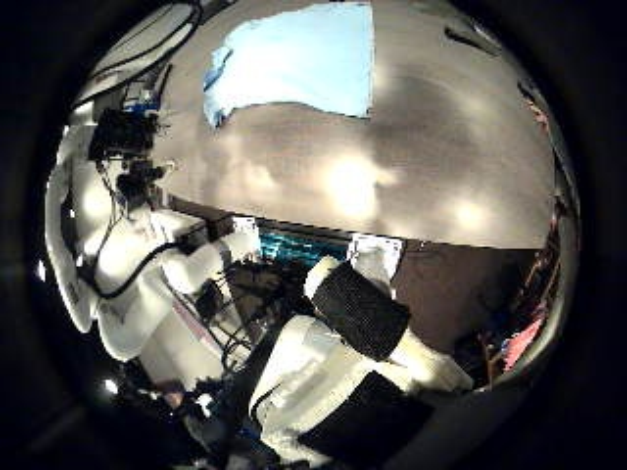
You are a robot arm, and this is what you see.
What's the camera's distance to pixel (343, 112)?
222 mm
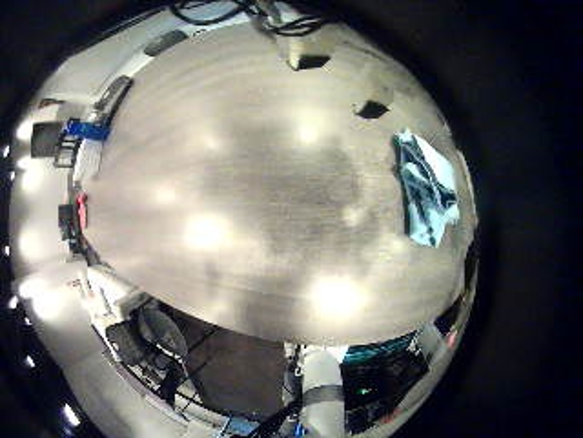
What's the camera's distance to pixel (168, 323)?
867 mm
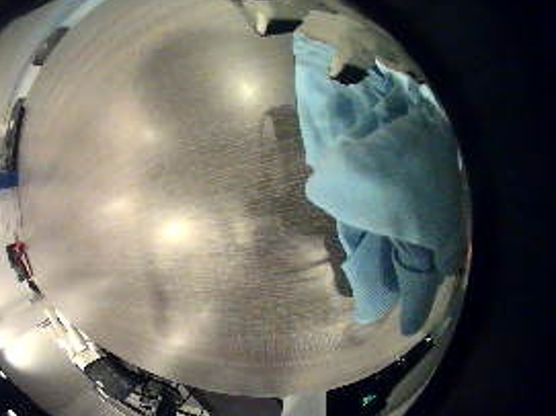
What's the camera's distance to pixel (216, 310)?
103 mm
